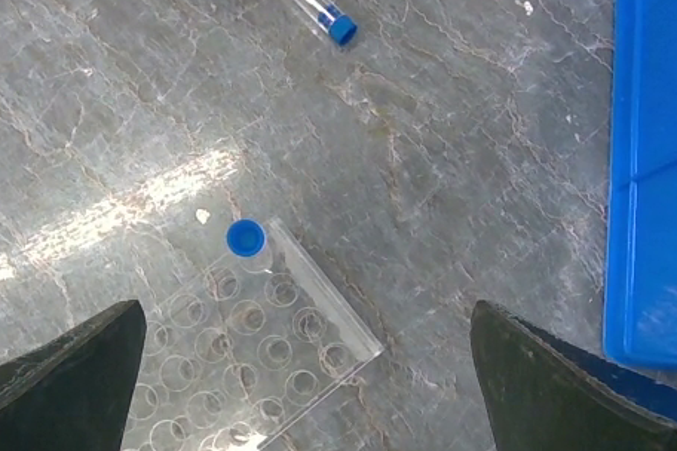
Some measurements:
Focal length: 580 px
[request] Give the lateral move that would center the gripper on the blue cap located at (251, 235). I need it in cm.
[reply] left 1.9cm
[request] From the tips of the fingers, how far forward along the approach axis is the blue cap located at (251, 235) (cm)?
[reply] around 5.4cm
